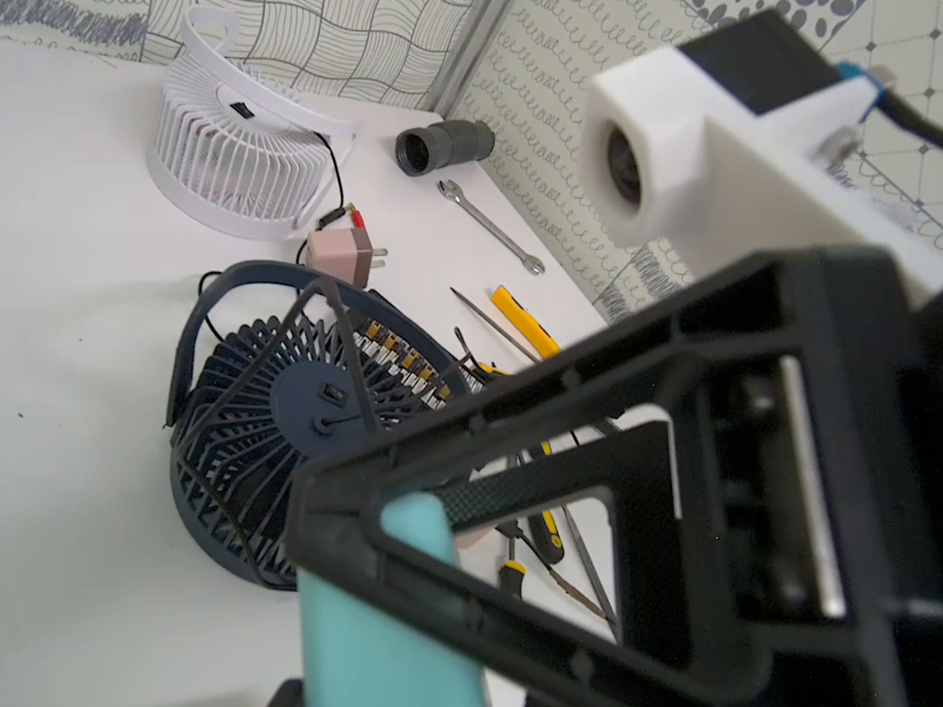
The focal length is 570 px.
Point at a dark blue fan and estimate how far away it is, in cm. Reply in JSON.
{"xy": [250, 431], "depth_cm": 26.9}
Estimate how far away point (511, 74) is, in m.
0.732
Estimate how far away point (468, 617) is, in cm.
9.2
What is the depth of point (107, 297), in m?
0.350
